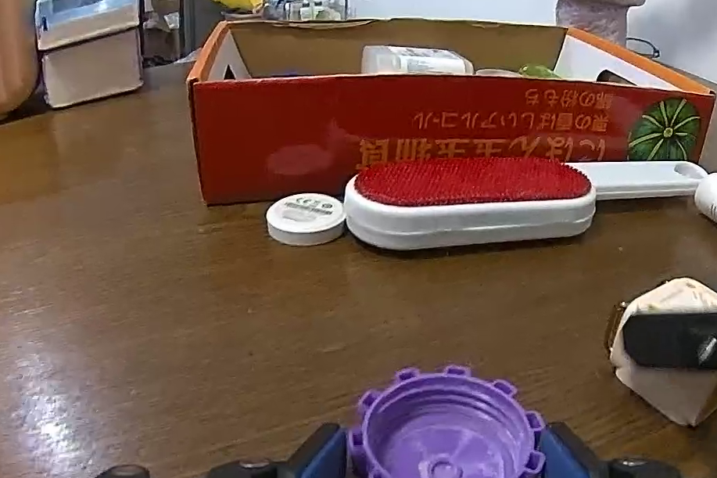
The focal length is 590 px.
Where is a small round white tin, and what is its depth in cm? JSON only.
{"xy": [305, 222], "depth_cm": 27.3}
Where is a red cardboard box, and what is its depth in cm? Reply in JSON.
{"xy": [448, 138], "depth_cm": 31.4}
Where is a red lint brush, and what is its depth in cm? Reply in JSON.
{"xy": [471, 197], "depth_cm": 26.7}
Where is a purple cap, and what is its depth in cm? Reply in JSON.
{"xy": [448, 467], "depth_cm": 15.1}
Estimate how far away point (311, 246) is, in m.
0.273
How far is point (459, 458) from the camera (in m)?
0.153
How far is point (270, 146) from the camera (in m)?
0.287
